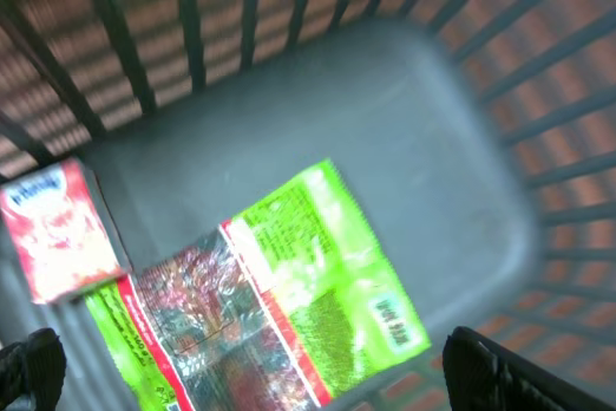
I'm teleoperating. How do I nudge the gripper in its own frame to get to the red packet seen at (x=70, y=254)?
left 4.2 in, down 1.8 in and forward 4.6 in

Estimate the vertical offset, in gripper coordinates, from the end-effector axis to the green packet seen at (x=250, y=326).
down 3.7 in

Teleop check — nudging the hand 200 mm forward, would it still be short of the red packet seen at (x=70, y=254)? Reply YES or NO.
NO

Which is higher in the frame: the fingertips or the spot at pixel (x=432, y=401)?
the fingertips

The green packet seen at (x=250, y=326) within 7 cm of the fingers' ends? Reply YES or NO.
NO

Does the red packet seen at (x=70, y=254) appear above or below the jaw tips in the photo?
above

